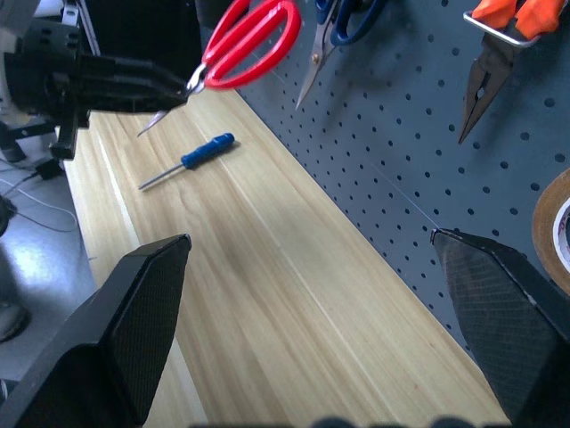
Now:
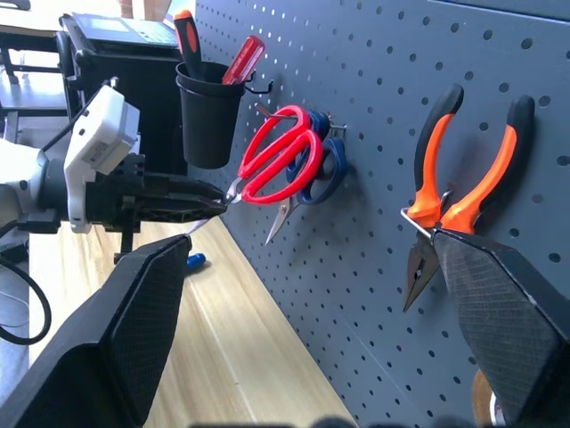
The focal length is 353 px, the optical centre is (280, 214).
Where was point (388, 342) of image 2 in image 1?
[436, 188]
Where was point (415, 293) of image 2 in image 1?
[474, 119]
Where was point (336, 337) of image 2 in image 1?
[377, 197]
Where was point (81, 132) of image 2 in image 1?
out of view
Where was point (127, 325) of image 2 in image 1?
on the gripper
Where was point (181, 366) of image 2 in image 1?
[223, 236]
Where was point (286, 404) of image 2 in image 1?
[329, 263]
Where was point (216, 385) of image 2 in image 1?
[260, 250]
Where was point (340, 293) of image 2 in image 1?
[381, 148]
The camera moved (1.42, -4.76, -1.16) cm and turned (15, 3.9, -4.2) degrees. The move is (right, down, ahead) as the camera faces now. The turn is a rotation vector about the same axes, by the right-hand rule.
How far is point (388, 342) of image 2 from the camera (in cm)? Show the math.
Match in image 1: (436, 188)
Lens distortion: small
With the camera's turn undone = (436, 188) rotated by (-15, -3.9, 4.2) degrees = (409, 291)
Disparity in y = 291 - 342 = -51 px
Pixels from centre = 291 - 214 = 77 px
Depth = (focal length * move down - pixels from centre * move ahead) / disparity = (353 * (-4.76) - 77 * (-1.16)) / (-51) = (-1680.28 - (-89.32)) / (-51) = -1590.96 / (-51) = 31.2 cm
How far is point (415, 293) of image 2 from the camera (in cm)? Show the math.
Match in image 1: (474, 119)
Lens distortion: small
With the camera's turn undone = (474, 119) rotated by (-15, -3.9, 4.2) degrees = (441, 228)
Disparity in y = 228 - 293 = -65 px
Pixels from centre = 228 - 214 = 14 px
Depth = (focal length * move down - pixels from centre * move ahead) / disparity = (353 * (-4.76) - 14 * (-1.16)) / (-65) = (-1680.28 - (-16.24)) / (-65) = -1664.04 / (-65) = 25.6 cm
